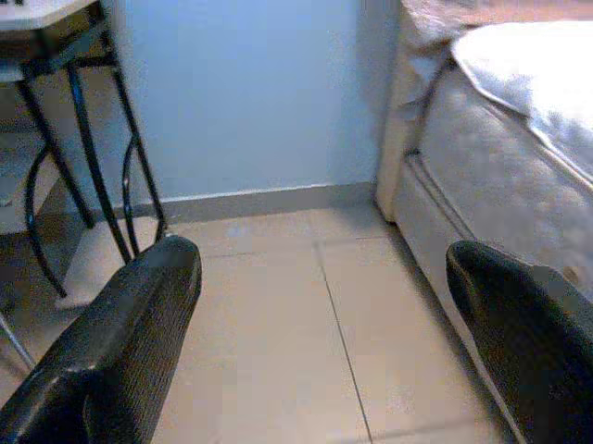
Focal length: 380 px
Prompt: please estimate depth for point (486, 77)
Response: 66.3 cm.

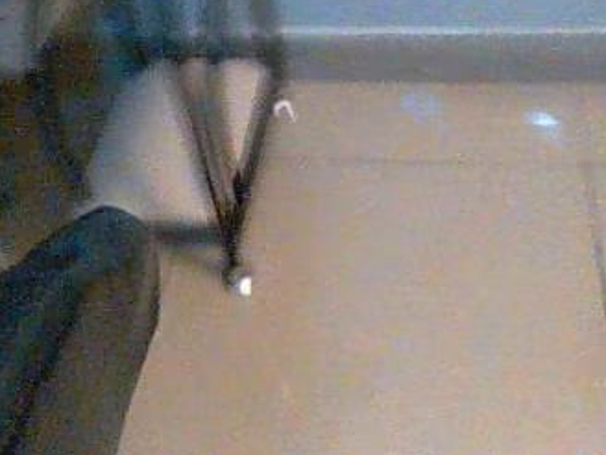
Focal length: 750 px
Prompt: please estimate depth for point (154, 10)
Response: 105.5 cm.

